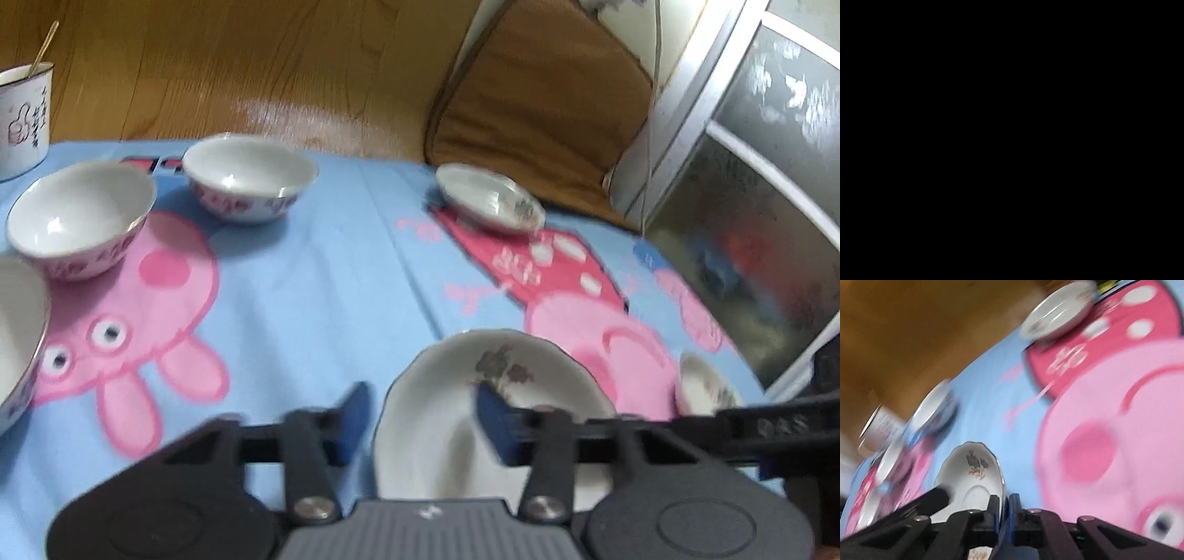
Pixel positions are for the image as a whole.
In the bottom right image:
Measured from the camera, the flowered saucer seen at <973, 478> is 0.181 meters away.
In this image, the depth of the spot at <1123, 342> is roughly 0.201 meters.
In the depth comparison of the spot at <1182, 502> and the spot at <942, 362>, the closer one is the spot at <1182, 502>.
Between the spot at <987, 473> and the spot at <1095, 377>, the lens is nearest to the spot at <987, 473>.
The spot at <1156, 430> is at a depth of 0.139 meters.
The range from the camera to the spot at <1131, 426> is 0.154 meters.
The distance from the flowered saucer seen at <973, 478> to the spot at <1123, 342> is 0.179 meters.
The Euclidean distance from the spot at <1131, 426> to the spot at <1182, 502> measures 0.065 meters.
